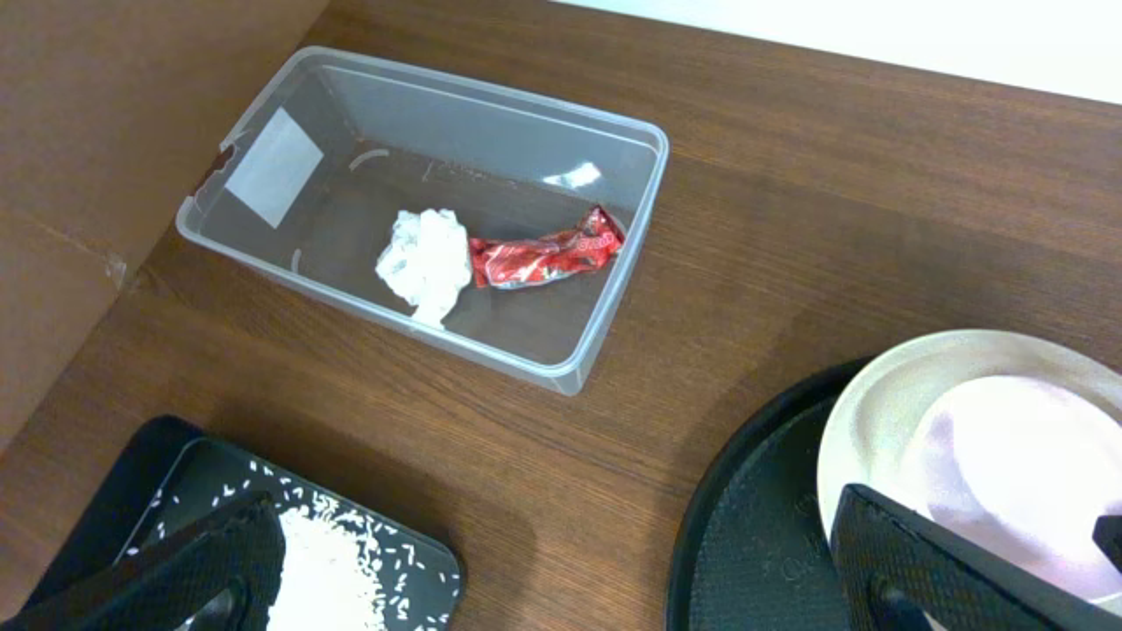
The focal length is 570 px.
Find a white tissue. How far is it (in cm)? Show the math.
Pixel: (423, 269)
Edge pixels: (408, 304), (449, 211)
Size in pixels = √((449 - 408)² + (304 - 211)²) = 102 px
True size ≈ 8.2 cm
Depth = focal length × true size / size in pixels = 570 × 8.2 / 102 = 45.8 cm
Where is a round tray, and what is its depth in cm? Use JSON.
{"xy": [754, 577], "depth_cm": 35.3}
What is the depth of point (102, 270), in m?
0.486
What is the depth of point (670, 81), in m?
0.520
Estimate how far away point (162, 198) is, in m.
0.516
